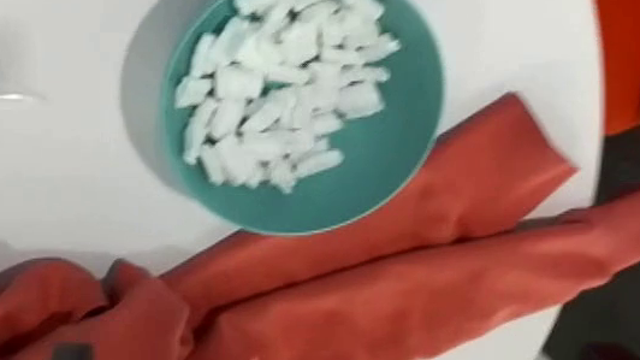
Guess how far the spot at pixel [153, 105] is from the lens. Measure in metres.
0.574 metres
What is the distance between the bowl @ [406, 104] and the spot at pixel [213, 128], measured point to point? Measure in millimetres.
124 millimetres
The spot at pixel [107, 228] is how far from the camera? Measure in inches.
23.8 inches
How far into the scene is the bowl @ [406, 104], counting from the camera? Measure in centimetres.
59.1 centimetres
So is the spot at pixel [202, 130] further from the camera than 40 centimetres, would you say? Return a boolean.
True
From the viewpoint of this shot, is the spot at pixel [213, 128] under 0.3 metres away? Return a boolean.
False
